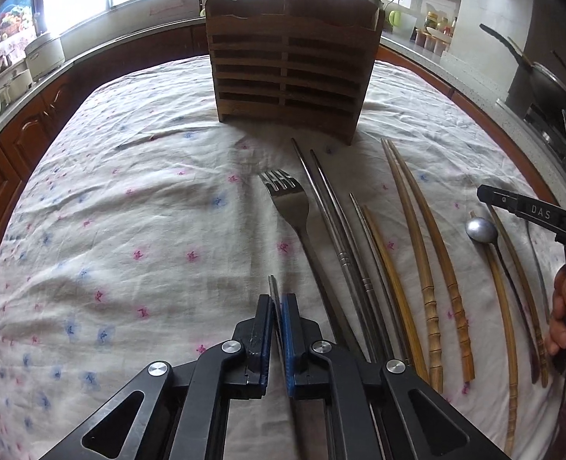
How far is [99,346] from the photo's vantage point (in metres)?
0.098

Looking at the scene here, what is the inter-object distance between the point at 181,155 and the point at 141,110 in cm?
14.6

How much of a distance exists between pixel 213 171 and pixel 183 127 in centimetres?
8.7

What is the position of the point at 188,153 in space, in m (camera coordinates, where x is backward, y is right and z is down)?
(-0.193, -0.083, -0.068)

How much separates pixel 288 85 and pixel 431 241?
0.578 ft

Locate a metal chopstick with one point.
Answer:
(272, 286)

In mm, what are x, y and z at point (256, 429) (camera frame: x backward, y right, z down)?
(-87, -12, 97)

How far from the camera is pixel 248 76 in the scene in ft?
0.606

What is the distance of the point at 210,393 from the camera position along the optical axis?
0.179ft

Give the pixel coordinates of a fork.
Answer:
(292, 207)

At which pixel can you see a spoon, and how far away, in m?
(480,230), 0.161 m

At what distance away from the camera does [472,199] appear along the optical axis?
0.196 m

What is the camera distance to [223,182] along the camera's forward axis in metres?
0.174

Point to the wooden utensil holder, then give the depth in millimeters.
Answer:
(292, 59), 164 millimeters

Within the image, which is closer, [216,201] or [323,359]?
[323,359]

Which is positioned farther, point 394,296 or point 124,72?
point 124,72

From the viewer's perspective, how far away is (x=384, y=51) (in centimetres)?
63.0

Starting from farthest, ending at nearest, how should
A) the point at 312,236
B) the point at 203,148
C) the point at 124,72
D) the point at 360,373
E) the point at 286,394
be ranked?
the point at 124,72
the point at 203,148
the point at 312,236
the point at 286,394
the point at 360,373

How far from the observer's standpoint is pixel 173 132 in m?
0.213

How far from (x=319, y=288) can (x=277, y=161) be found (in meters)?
0.110

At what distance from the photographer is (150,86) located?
301 millimetres
